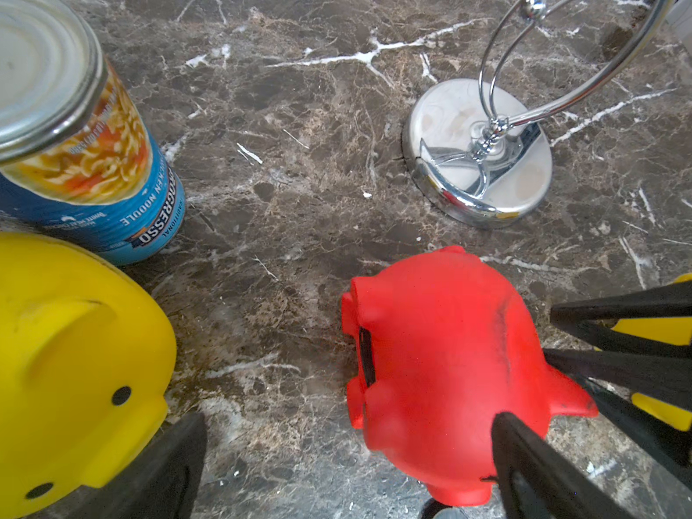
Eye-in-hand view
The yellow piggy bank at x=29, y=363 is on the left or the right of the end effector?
left
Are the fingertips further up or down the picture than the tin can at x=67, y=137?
Down.
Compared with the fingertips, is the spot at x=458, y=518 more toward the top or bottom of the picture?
Bottom.
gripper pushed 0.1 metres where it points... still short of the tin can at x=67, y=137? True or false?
False.
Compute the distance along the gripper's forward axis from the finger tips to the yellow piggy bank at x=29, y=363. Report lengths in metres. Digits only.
0.009
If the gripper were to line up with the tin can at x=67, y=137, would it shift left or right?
left
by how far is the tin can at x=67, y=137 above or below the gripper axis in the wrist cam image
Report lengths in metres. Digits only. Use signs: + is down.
-0.077
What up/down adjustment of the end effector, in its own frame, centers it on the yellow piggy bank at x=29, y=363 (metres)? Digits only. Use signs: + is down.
-0.017
